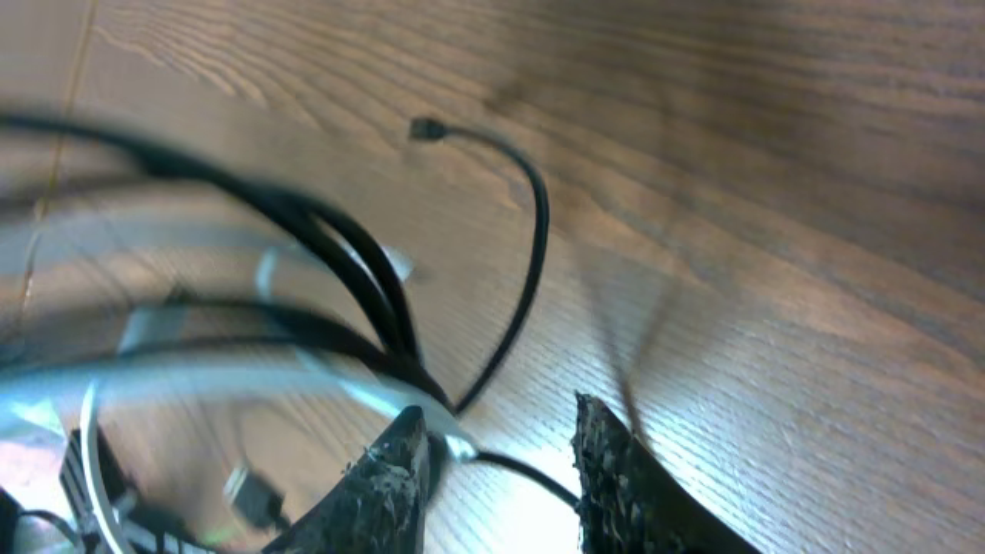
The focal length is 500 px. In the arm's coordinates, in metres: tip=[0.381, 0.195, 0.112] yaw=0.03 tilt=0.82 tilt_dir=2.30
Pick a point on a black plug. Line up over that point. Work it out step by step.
Black plug: pixel (254, 499)
Spot straight below the gripper: (665, 408)
Error right in the image ≈ -0.291 m
Error up in the image ≈ -0.081 m
Image right, in the arm's axes = (cos(yaw), sin(yaw)) = (cos(0.03), sin(0.03)) = (1.000, 0.030)
Image up, in the arm's axes = (-sin(yaw), cos(yaw)) = (-0.030, 1.000)
Move = error right · image right + error up · image up = -0.291 · (1.000, 0.030) + (-0.081) · (-0.030, 1.000) = (-0.289, -0.090) m
New position = tip + move = (0.381, 0.195) + (-0.289, -0.090) = (0.092, 0.105) m
Length of the move = √((-0.289)² + (-0.090)²) = 0.303 m
Lined up already (within 0.02 m)? 0.303 ≥ 0.02, so no
